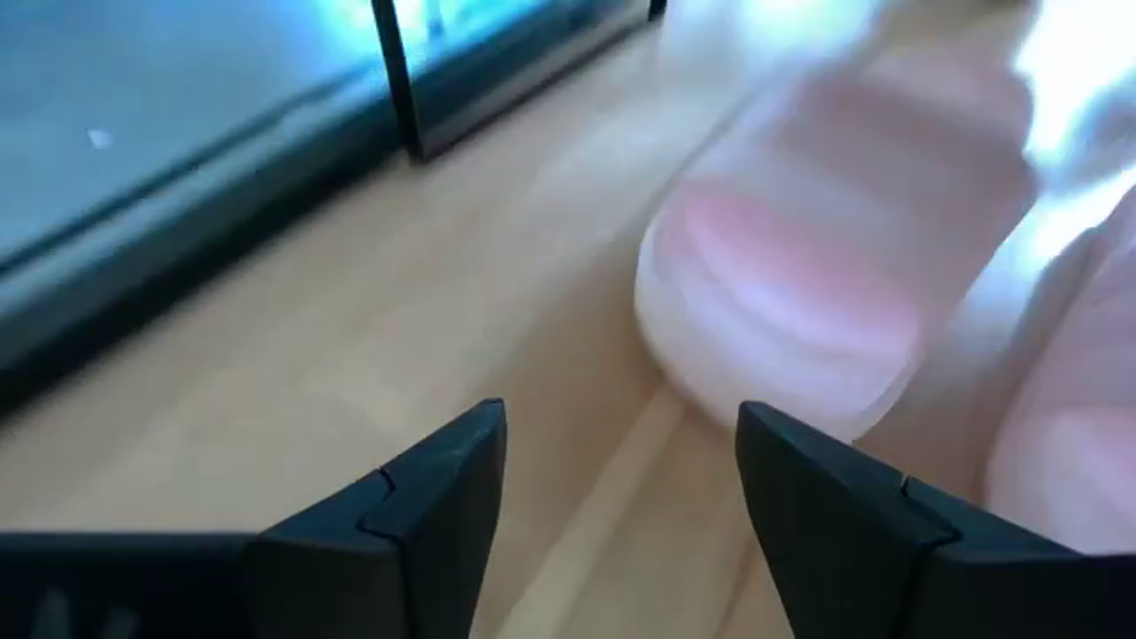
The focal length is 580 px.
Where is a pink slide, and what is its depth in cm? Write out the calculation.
Position in the image: (838, 219)
Endpoints: (702, 156), (942, 324)
Size in pixels = √((942 - 702)² + (324 - 156)²) = 293 px
True size ≈ 9.2 cm
Distance = focal length · true size / size in pixels = 580 · 9.2 / 293 = 18.2 cm
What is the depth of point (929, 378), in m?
0.198
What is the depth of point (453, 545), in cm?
7.3
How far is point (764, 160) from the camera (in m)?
0.188
